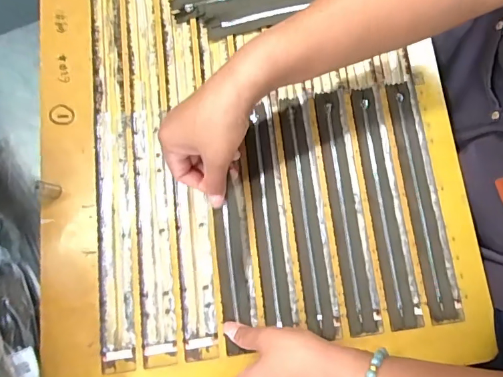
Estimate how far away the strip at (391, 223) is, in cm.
43.1
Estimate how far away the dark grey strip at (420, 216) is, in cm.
43.1
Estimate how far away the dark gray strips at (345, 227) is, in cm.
42.9
